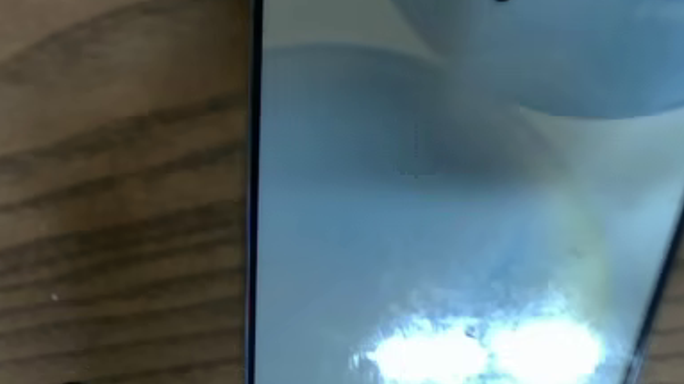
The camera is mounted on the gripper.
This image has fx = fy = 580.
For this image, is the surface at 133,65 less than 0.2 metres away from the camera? yes
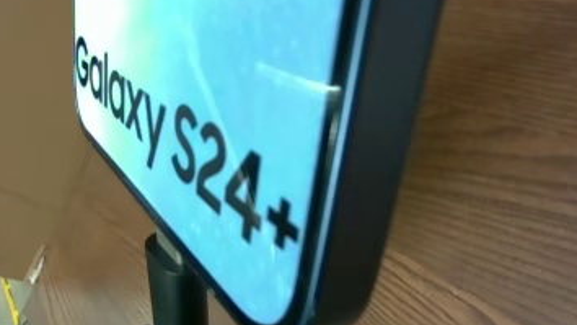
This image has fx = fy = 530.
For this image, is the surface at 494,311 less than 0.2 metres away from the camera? no
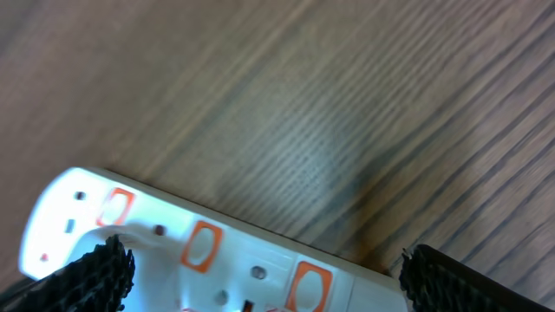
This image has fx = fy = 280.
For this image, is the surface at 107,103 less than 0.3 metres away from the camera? yes
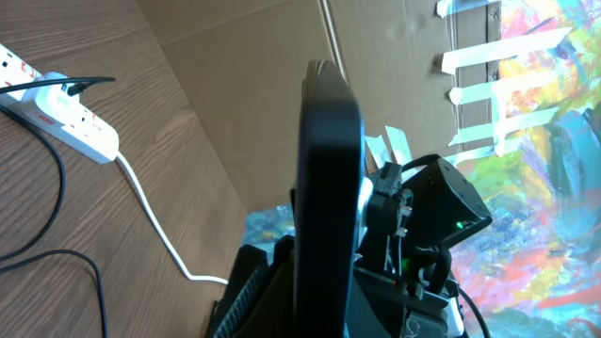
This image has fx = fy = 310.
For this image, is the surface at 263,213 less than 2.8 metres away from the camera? yes
